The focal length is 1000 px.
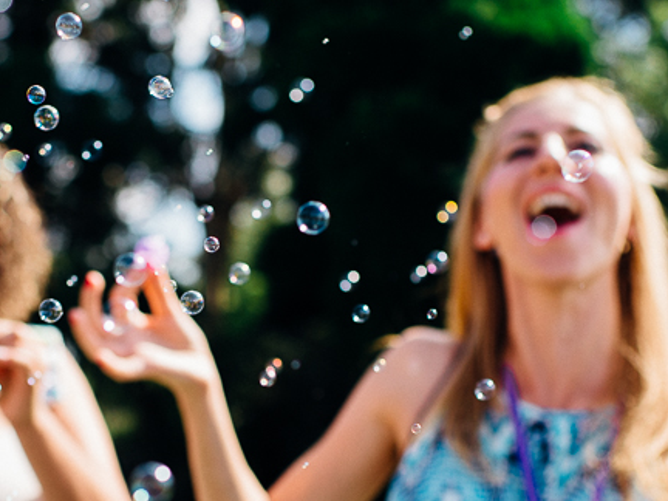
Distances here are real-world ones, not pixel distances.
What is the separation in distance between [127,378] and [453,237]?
2.14 ft

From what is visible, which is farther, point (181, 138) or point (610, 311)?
point (181, 138)

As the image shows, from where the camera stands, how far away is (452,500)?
1514 mm

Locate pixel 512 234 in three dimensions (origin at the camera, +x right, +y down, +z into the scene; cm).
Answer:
(28, -2, 164)

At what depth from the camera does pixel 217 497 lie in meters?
1.61

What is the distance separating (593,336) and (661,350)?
0.36 ft

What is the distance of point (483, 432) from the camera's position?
162 centimetres

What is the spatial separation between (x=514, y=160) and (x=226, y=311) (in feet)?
39.9

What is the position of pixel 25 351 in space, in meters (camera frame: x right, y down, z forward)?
(-0.48, 0.16, 1.51)

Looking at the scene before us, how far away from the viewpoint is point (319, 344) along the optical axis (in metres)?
11.1

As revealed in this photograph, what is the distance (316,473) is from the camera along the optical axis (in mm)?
1686

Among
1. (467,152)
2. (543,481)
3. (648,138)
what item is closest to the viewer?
(543,481)

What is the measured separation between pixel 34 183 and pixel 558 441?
11246 mm

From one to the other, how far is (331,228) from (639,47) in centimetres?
761

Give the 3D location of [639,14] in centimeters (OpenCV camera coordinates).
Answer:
(559, -431, 1941)

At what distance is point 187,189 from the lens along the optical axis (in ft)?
44.9

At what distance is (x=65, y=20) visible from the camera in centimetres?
251

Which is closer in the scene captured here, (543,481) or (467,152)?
(543,481)

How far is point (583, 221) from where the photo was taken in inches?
64.0

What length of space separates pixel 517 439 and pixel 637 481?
0.19 meters

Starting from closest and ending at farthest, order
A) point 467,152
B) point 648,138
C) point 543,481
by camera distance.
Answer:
point 543,481 < point 467,152 < point 648,138

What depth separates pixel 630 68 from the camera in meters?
13.9
